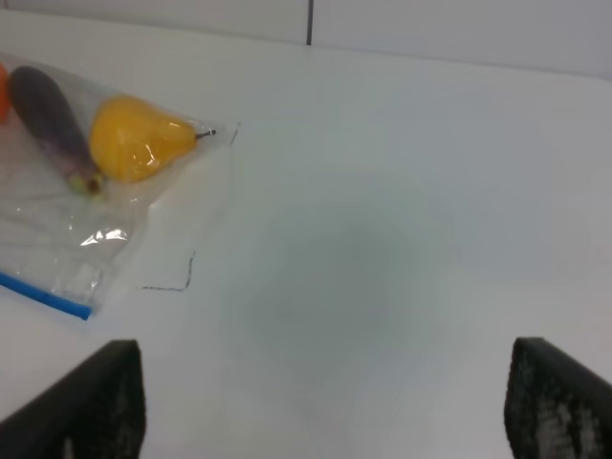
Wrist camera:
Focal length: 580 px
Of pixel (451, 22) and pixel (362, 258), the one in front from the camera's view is pixel (362, 258).
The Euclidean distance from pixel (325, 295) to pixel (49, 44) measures 45.5 cm.
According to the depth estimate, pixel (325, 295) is 45.7 cm from the camera.
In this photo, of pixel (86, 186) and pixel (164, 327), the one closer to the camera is pixel (164, 327).
